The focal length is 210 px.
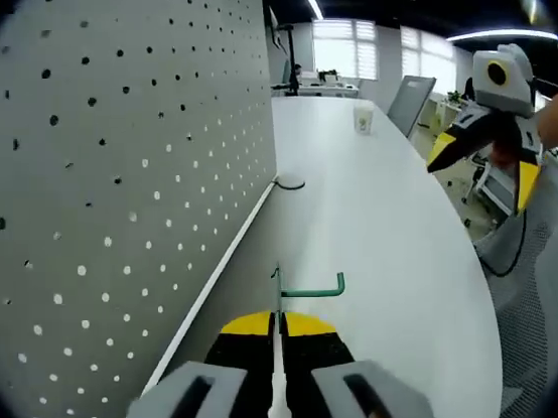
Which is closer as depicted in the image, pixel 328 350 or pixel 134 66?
pixel 328 350

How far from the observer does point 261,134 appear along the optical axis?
0.312 m

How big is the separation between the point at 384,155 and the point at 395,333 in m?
0.458

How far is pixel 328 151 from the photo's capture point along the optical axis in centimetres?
52.3

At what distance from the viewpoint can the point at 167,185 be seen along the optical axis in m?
0.146

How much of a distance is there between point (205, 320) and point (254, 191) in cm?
19.3

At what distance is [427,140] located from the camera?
3038mm

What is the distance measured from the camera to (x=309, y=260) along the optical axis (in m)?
0.245

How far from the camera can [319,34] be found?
151.79 inches

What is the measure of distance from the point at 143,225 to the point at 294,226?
8.17 inches

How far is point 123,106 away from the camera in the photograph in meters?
0.092

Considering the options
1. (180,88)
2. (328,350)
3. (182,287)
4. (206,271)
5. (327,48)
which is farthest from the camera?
(327,48)

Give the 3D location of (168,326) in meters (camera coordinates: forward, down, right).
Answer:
(0.151, 0.106, -0.099)

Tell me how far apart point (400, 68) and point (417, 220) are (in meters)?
5.841

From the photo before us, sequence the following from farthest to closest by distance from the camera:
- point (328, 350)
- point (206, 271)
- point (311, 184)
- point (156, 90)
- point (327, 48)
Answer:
point (327, 48)
point (311, 184)
point (206, 271)
point (156, 90)
point (328, 350)

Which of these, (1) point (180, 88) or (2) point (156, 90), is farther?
(1) point (180, 88)

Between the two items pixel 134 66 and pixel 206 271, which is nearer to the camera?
pixel 134 66

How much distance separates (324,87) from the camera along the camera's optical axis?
9.931 ft

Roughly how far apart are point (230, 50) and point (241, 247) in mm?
242

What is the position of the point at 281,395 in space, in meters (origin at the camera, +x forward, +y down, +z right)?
(0.123, 0.150, 0.003)

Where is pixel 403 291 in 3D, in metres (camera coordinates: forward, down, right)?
(0.193, 0.090, 0.138)

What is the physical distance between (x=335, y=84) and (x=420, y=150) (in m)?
1.835

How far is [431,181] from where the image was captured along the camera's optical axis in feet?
1.249
